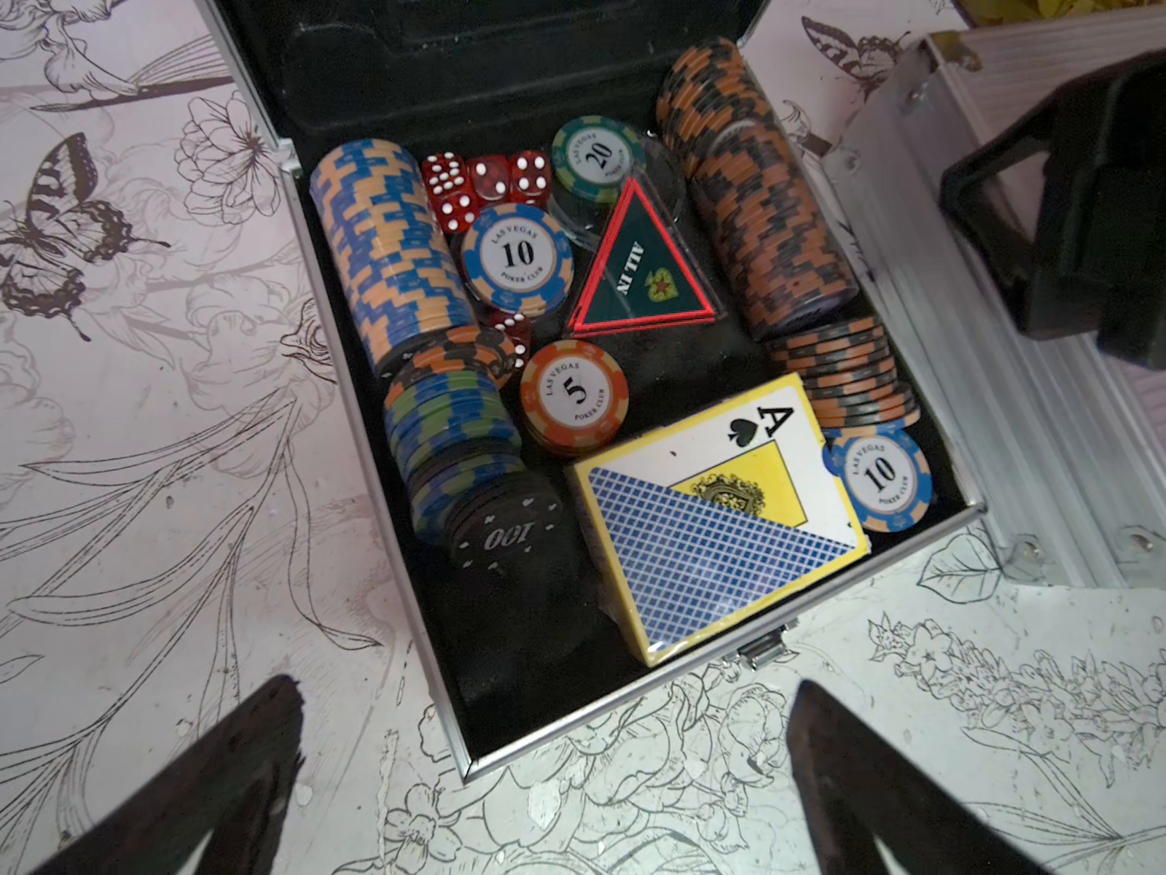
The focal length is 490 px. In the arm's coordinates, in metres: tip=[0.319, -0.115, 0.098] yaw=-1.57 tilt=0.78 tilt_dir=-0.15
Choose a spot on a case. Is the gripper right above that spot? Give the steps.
Case: pixel (431, 74)
Where the gripper would land: (517, 658)
Error right in the picture: about -0.038 m
Error up in the picture: about 0.190 m
Picture right, in the arm's axes = (cos(yaw), sin(yaw)) = (cos(-1.57), sin(-1.57)) = (0.001, -1.000)
Picture up, in the arm's axes = (-sin(yaw), cos(yaw)) = (1.000, 0.001)
Move = error right * picture right + error up * picture up = -0.038 * (0.001, -1.000) + 0.190 * (1.000, 0.001) = (0.190, 0.038) m
Goal = tip + move = (0.319, -0.115) + (0.190, 0.038) = (0.509, -0.077) m
Length of the move = sqrt(0.190^2 + 0.038^2) = 0.194 m
Lined up (within 0.02 m)? 0.194 >= 0.02, so no
